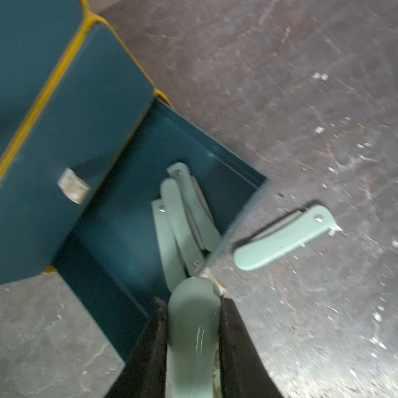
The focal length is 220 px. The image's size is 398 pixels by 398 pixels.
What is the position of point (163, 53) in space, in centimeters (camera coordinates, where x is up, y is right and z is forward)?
(17.3, -4.5, 27.5)

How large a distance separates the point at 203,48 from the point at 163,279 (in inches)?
9.99

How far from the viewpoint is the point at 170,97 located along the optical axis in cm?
26.6

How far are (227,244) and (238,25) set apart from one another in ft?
0.758

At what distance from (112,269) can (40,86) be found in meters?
0.198

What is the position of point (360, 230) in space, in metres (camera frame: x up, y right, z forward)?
(-0.026, 0.142, 0.200)

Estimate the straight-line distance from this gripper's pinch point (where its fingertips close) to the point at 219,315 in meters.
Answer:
0.015

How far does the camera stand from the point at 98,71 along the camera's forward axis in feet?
0.453

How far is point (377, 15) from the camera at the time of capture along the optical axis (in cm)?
21.1

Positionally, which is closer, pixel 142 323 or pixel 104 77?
pixel 104 77

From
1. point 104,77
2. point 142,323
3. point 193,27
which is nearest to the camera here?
point 104,77

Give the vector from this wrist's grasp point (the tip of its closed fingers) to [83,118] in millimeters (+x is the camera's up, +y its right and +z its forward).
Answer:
(98, -77, 52)

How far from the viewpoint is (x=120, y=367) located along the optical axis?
0.836ft

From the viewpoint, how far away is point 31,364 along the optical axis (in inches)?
11.37

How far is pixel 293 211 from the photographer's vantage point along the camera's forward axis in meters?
0.216

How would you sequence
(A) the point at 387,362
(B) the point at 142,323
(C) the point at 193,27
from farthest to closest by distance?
1. (C) the point at 193,27
2. (B) the point at 142,323
3. (A) the point at 387,362

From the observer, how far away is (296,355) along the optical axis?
205mm

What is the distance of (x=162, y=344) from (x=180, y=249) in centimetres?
16.7

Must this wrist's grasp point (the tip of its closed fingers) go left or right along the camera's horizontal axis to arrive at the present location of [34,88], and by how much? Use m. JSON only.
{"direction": "left", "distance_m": 0.087}

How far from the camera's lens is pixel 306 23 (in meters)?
0.228

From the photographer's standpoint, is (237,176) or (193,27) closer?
(237,176)

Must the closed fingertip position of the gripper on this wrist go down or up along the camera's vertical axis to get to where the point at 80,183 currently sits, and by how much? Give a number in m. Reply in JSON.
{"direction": "up", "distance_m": 0.057}

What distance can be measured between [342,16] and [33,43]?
27.1 centimetres

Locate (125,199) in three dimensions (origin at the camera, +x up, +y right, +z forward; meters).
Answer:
(0.000, -0.088, 0.266)

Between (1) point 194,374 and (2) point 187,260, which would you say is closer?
(1) point 194,374

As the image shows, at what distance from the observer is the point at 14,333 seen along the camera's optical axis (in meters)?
0.302

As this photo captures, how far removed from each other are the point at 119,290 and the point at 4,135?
18.6cm
